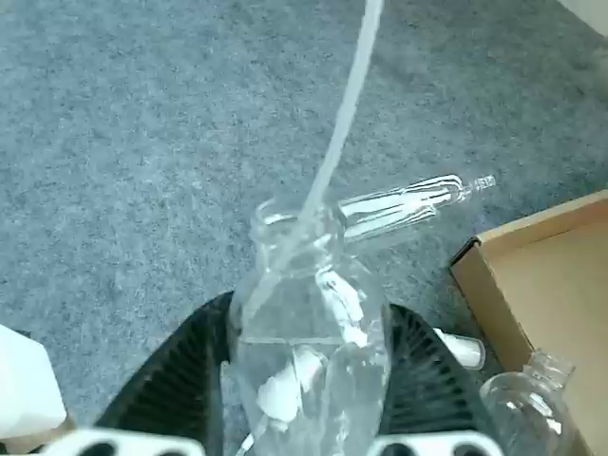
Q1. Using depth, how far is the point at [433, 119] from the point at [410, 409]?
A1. 27.7 cm

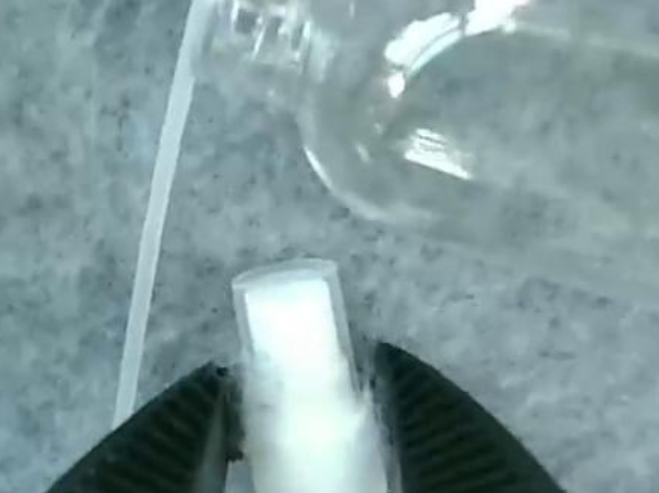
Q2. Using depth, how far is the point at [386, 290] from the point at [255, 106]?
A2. 3.8 cm

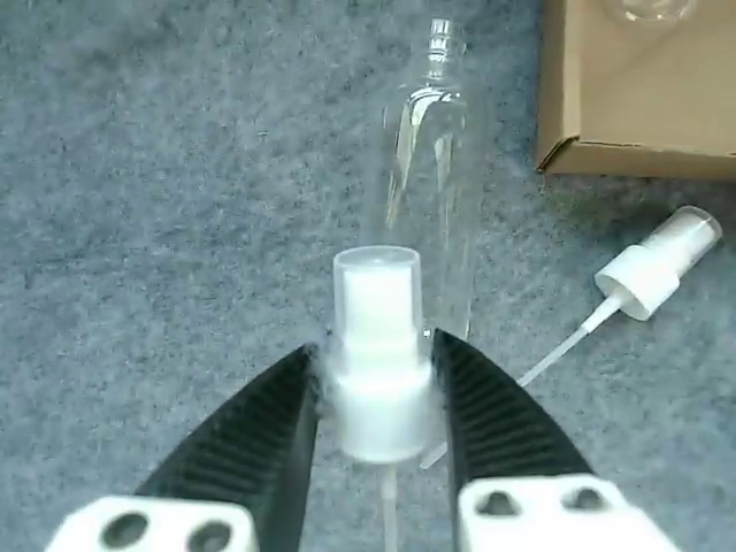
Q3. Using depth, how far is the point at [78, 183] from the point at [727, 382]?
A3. 27.1 cm

